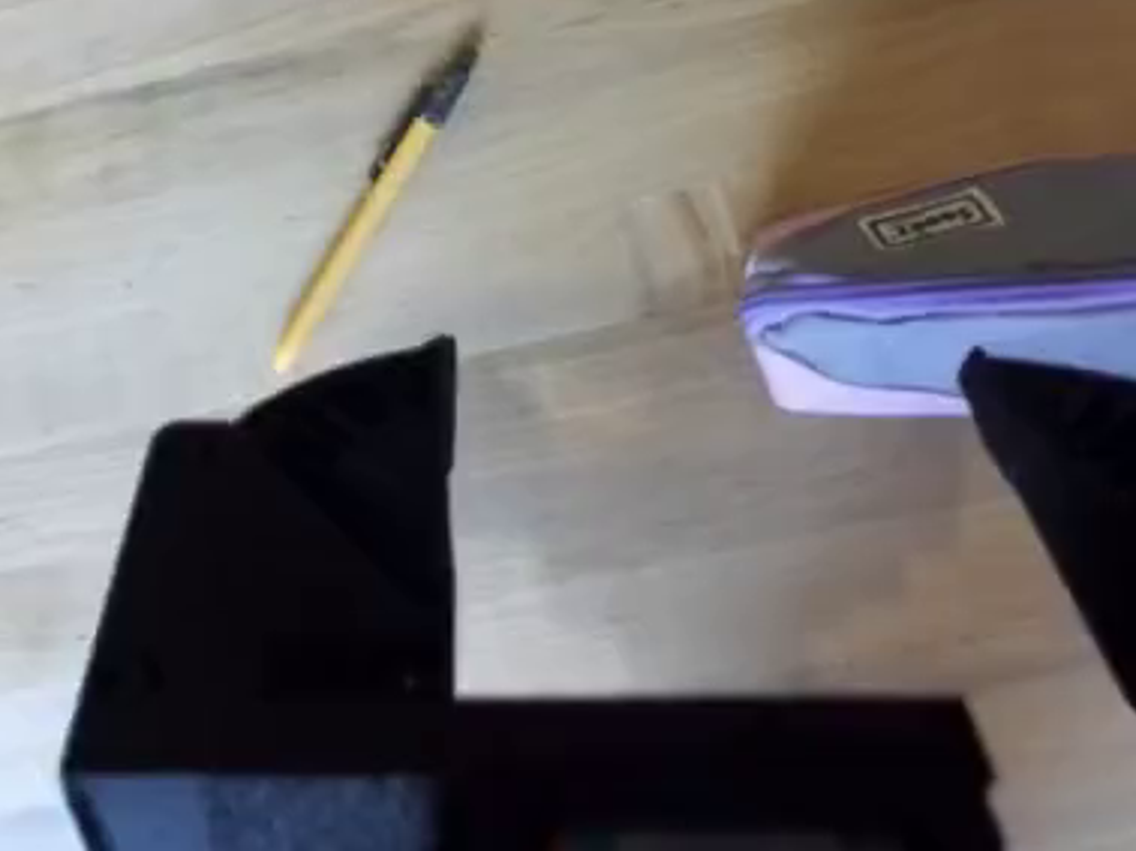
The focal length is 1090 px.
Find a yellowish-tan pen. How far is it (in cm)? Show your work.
Location: (398, 160)
Endpoints: (274, 358), (477, 35)
Apparent size = √((477 - 274)² + (358 - 35)²) = 381 px
Physical size ≈ 15.3 cm
Distance = focal length × physical size / apparent size = 1090 × 15.3 / 381 = 43.8 cm
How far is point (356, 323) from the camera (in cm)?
43.6
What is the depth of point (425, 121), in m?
0.435
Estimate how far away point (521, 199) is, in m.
0.432
